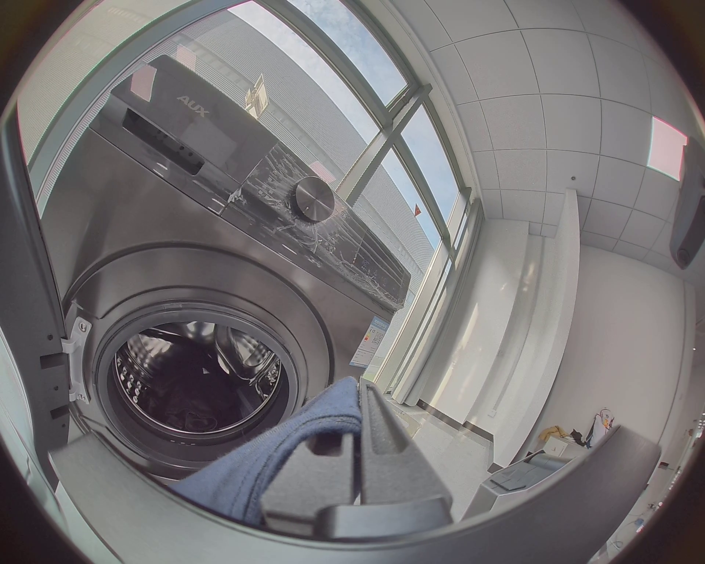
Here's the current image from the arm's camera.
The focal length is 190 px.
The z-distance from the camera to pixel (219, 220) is 17.5 centimetres.
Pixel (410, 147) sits 141.7 centimetres from the camera.
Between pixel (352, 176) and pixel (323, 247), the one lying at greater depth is pixel (352, 176).
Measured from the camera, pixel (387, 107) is 112.2 centimetres away.
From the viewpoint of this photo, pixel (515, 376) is 169.2 centimetres away.
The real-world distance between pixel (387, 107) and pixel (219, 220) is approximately 163.1 centimetres.
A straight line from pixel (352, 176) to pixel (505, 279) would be 224.7 centimetres long.
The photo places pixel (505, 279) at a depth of 202.5 centimetres.
